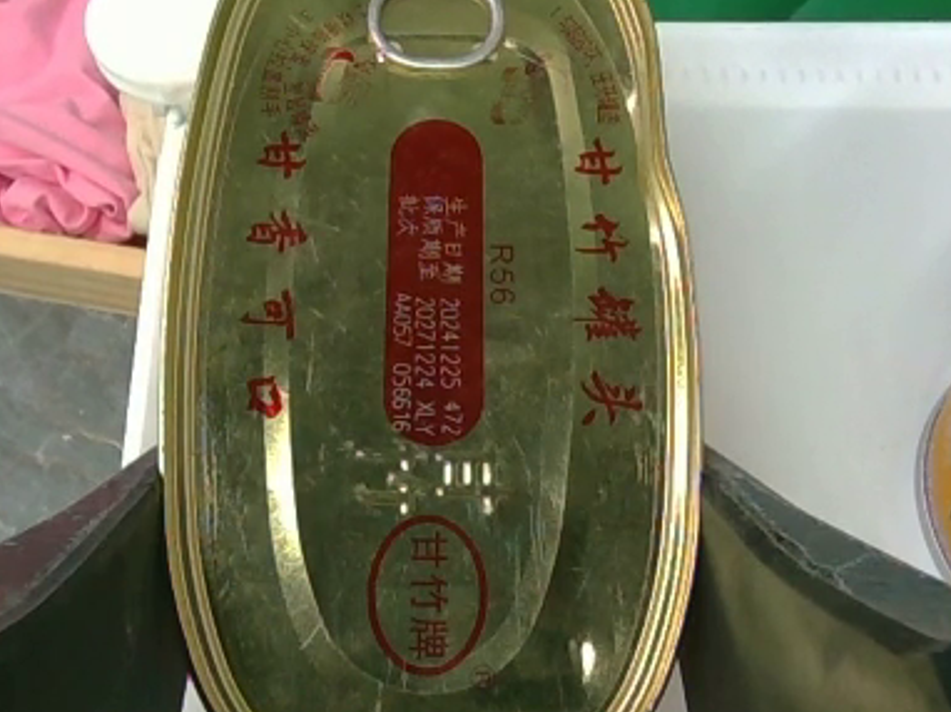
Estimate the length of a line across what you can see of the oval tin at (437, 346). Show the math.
Physical span ≈ 6.9 cm
Opposite edges: (168, 346), (695, 346)
Apparent span = 695 - 168 = 527 px
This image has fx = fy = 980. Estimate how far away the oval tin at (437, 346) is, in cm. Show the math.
Distance from the camera = focal length · physical span / apparent span = 980 · 6.9 / 527 = 12.8 cm
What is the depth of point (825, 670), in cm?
8.4
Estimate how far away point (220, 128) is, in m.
0.14
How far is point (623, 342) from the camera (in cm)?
12.9
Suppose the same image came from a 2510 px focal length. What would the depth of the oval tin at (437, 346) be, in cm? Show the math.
Distance from the camera = focal length · physical span / apparent span = 2510 · 6.9 / 527 = 32.9 cm
